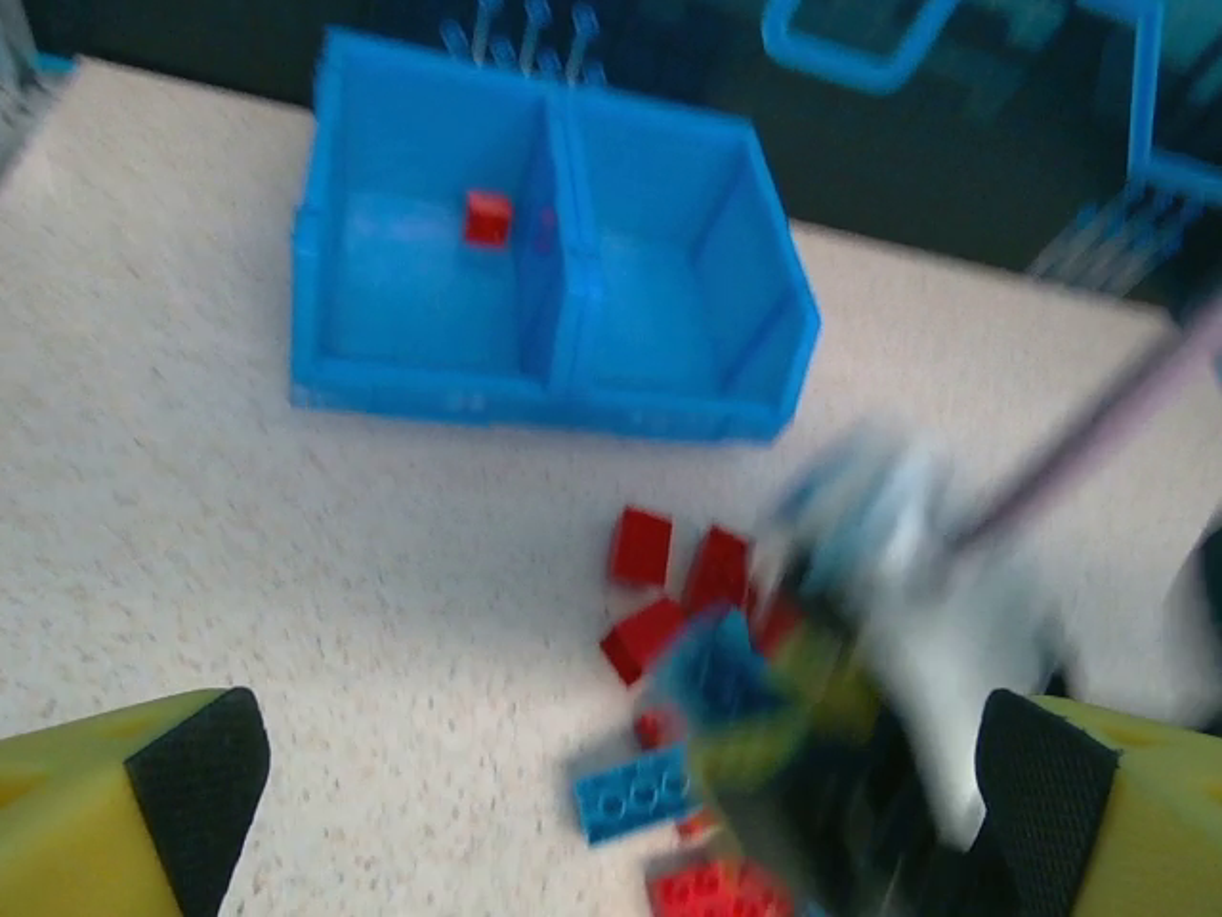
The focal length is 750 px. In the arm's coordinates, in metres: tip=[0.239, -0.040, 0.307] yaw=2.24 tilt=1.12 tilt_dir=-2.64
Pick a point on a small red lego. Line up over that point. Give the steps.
Small red lego: at (634, 644)
Going straight down, the gripper lands at: (406, 906)
Gap right in the picture ~ 0.095 m
Gap up in the picture ~ 0.122 m
Picture right, in the arm's axes = (cos(yaw), sin(yaw)) = (cos(2.24), sin(2.24)) = (-0.620, 0.784)
Picture up, in the arm's axes = (-sin(yaw), cos(yaw)) = (-0.784, -0.620)
Move = gap right * picture right + gap up * picture up = 0.095 * (-0.620, 0.784) + 0.122 * (-0.784, -0.620) = (-0.155, -0.001) m
Goal = tip + move = (0.239, -0.040) + (-0.155, -0.001) = (0.084, -0.041) m
Length of the move = sqrt((-0.155)**2 + (-0.001)**2) = 0.155 m
Lined up before moving (within 0.02 m)? 0.155 >= 0.02, so no
